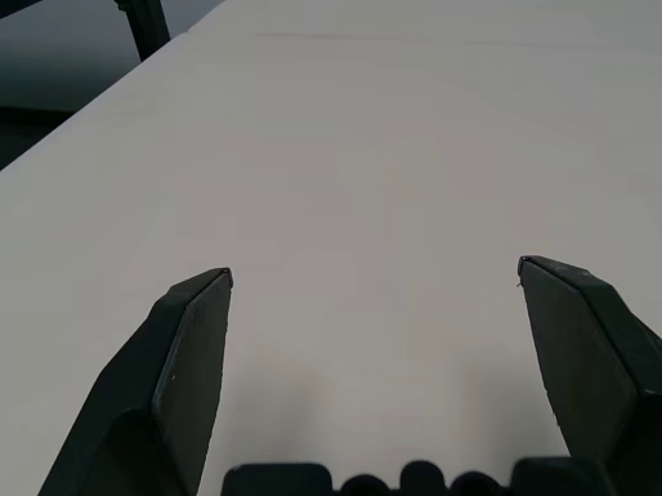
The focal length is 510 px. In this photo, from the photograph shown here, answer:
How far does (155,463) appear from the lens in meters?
0.081

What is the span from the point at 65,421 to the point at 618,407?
0.542 feet

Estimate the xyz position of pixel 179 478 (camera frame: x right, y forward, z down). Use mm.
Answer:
(-26, 85, 39)

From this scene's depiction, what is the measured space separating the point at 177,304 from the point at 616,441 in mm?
80

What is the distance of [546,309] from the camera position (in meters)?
0.109

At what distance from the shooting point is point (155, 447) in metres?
0.080

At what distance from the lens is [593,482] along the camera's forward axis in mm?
60

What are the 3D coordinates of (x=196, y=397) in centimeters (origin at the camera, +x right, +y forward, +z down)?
(-2.6, 9.6, 2.8)

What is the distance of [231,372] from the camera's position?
17.8 centimetres

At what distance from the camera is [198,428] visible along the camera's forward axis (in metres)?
0.096

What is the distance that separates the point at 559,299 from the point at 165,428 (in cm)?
7.8

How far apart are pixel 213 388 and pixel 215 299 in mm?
19

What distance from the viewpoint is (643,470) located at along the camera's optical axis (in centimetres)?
7.5

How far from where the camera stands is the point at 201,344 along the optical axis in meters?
0.102

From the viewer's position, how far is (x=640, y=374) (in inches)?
2.89

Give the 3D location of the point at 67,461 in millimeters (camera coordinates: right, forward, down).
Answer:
(-36, 68, 29)
